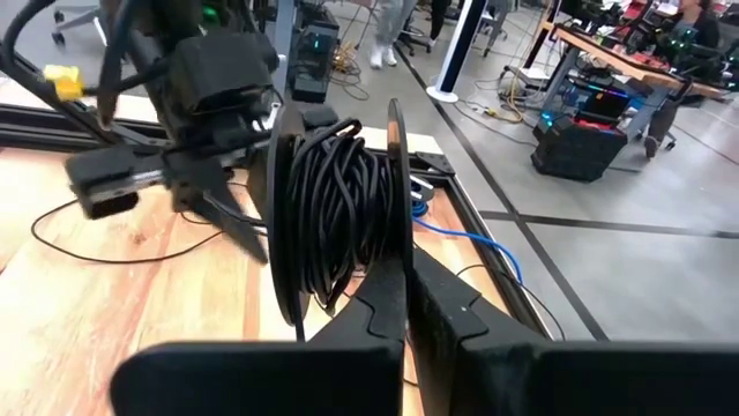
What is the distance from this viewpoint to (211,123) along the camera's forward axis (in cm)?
24.4

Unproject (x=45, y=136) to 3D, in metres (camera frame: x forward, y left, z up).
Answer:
(0.478, 0.420, 0.088)

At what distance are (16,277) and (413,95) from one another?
10.233ft

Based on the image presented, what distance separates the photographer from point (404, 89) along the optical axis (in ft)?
10.775

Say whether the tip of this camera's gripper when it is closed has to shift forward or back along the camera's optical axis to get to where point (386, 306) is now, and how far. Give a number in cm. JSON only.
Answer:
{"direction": "back", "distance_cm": 4.0}

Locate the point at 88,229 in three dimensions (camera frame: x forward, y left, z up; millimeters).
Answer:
(407, 310, -27)

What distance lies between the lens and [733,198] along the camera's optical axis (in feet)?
9.825

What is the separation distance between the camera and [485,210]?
6.812 feet

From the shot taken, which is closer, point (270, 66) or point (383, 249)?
point (383, 249)

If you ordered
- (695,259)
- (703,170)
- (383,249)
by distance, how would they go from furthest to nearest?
(703,170), (695,259), (383,249)

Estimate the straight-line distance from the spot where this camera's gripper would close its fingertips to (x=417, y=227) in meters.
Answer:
0.444

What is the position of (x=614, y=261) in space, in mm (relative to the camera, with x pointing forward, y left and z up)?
(1984, -1327, -307)

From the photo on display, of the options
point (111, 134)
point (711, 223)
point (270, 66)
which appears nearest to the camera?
point (270, 66)

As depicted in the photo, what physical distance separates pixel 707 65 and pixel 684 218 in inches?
43.90

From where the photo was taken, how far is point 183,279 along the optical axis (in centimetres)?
38.9

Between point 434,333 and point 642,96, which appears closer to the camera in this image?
point 434,333

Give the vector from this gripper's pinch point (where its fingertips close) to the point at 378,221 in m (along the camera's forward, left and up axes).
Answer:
(0.004, 0.008, 0.013)

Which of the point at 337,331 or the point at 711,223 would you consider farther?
the point at 711,223

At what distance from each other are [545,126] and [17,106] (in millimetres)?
3177

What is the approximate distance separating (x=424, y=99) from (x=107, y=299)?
3.091 meters

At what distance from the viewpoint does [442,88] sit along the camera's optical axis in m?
3.353

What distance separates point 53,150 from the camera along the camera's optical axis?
19.08 inches

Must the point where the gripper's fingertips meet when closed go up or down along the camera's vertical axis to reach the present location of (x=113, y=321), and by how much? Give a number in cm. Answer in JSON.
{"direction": "down", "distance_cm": 8.9}

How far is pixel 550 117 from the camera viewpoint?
9.890ft

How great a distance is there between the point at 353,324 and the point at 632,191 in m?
3.288

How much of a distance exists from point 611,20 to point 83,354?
3849 mm

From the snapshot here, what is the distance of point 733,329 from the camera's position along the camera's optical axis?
70.15 inches
